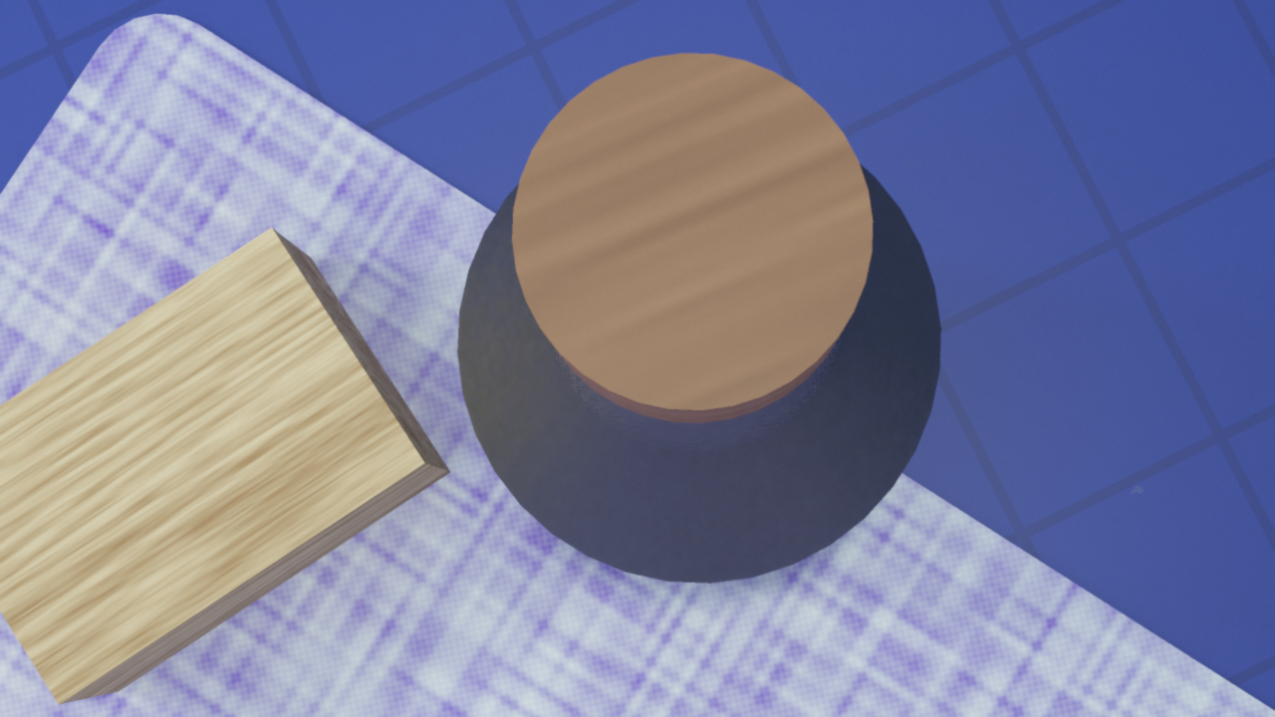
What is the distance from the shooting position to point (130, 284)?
0.424m

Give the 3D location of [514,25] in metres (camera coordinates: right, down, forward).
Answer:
(-0.023, -0.063, 0.428)

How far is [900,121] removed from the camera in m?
0.423

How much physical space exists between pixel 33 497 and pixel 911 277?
17.8 cm

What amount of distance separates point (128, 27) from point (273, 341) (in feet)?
0.270

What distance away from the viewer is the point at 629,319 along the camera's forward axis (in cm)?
18.8

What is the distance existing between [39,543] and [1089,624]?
186mm

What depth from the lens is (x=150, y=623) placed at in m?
0.380

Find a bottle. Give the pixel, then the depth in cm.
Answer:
(698,324), 18.8 cm

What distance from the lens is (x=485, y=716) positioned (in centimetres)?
41.5

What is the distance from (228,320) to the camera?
384 millimetres

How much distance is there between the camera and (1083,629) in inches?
16.24

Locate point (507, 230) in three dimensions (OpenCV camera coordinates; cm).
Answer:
(-1.6, -1.5, 27.1)

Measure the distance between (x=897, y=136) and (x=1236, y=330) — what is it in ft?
0.236

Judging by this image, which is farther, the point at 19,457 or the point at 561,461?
the point at 19,457

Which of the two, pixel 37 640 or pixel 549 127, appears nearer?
pixel 549 127

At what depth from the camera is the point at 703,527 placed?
260mm

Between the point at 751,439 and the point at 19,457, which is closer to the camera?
the point at 751,439
